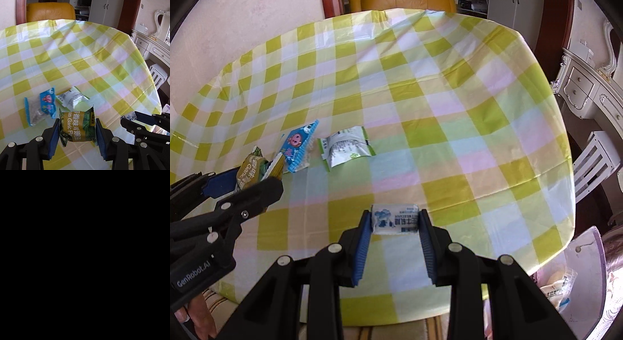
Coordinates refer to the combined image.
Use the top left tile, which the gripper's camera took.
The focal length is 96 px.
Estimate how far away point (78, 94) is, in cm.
23.0
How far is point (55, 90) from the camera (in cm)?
26.6
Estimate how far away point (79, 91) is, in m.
0.253
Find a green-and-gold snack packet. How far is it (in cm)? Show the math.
Location: (77, 128)
Edges: (60, 128), (95, 125)
Size in pixels = √((95 − 60)² + (128 − 125)²) = 35 px
Real size ≈ 4.0 cm
Distance = focal length × real size / size in pixels = 96 × 4.0 / 35 = 11.0 cm
